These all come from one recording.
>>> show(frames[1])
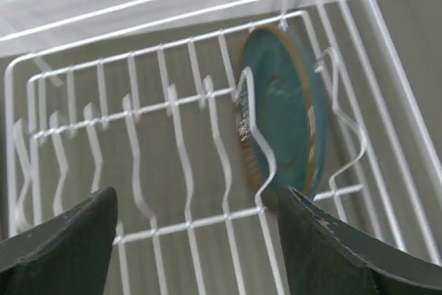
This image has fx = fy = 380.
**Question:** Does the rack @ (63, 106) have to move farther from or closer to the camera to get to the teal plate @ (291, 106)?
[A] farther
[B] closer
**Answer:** [B]

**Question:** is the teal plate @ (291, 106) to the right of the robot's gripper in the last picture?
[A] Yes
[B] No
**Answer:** [A]

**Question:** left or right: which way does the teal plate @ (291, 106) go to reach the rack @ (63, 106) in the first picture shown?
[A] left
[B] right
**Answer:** [A]

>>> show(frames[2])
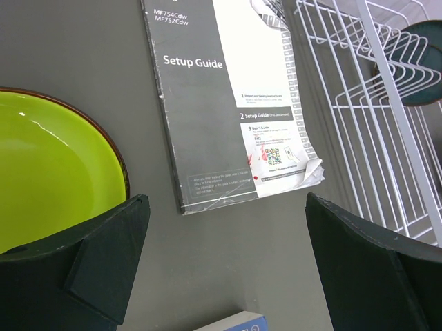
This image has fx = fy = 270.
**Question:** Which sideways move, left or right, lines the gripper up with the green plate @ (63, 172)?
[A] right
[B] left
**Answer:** [B]

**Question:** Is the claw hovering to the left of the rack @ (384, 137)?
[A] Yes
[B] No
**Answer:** [A]

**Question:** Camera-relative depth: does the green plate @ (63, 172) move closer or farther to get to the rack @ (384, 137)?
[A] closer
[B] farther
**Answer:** [B]

